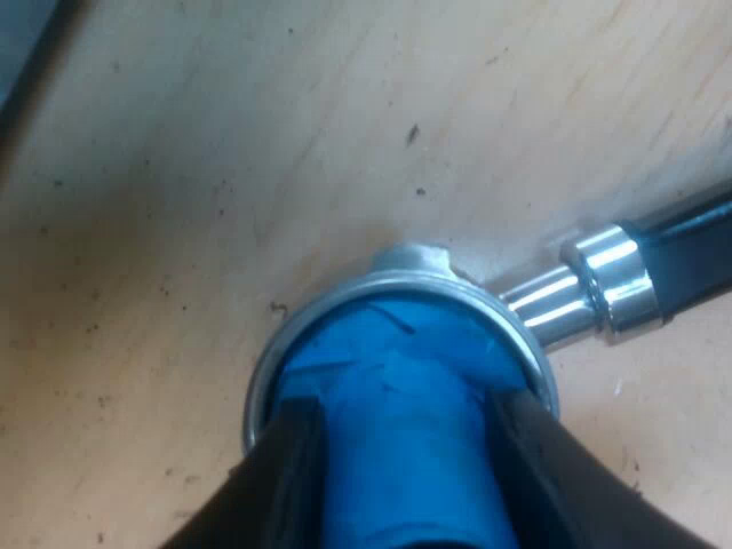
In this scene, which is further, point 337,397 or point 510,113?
point 510,113

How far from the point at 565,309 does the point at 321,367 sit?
5.3 cm

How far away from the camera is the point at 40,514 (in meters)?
0.15

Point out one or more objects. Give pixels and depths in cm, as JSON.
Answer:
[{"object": "shiny collar", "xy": [615, 280], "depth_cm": 13.1}, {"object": "blue tamper", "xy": [383, 337], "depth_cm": 10.7}, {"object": "dark handle", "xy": [692, 240], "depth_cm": 13.2}, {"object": "pale wooden table", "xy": [205, 172], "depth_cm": 14.5}, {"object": "metal holder", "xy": [267, 383], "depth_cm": 11.2}]

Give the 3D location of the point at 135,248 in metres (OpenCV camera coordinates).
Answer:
(-0.050, -0.009, 0.146)

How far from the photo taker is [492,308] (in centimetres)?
11.5

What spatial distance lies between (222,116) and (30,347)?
6.3cm

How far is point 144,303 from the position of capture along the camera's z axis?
0.15 m

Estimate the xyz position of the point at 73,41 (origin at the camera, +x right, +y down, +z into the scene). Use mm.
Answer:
(-60, -50, 140)

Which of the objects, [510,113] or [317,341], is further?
[510,113]

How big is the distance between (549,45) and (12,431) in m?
0.14

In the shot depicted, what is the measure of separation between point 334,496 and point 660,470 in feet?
0.34

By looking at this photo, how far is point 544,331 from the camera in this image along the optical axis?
5.33 inches

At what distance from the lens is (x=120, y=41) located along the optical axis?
141mm

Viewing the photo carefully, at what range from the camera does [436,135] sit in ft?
0.49

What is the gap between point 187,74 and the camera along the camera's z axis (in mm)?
143

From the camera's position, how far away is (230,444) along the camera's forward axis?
0.15 meters
